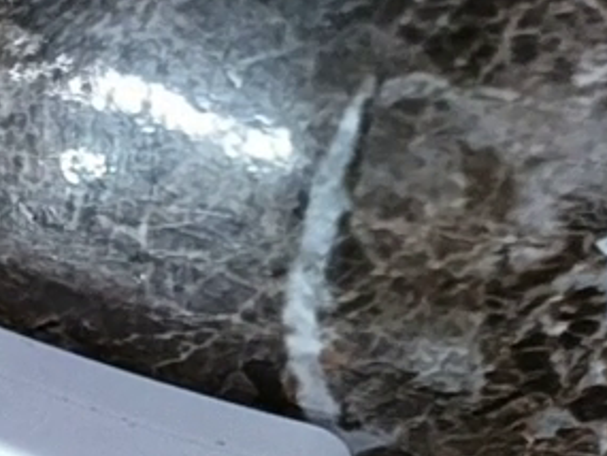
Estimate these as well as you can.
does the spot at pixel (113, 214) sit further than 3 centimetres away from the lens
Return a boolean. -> true
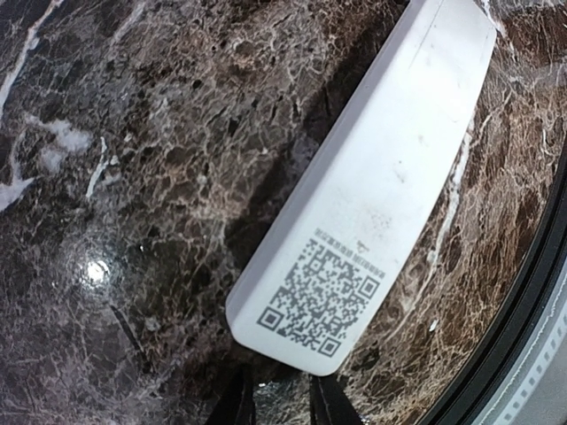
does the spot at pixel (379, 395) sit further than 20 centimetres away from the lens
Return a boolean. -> false
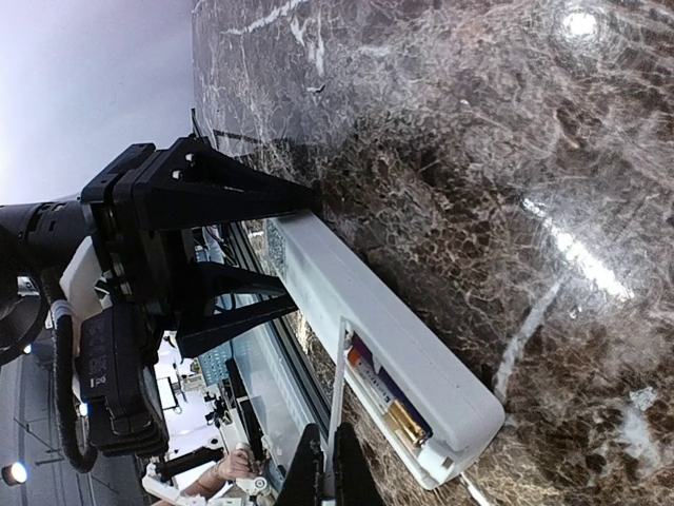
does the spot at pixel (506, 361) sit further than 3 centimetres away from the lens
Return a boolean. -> true
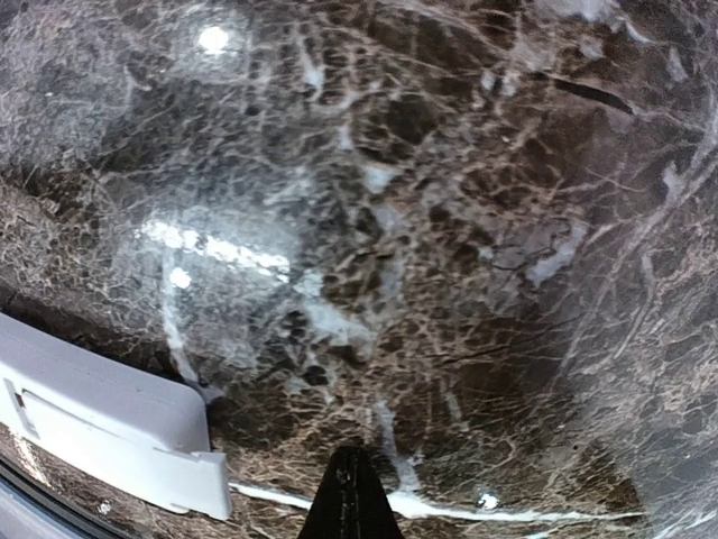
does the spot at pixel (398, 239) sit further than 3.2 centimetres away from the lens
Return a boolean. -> true
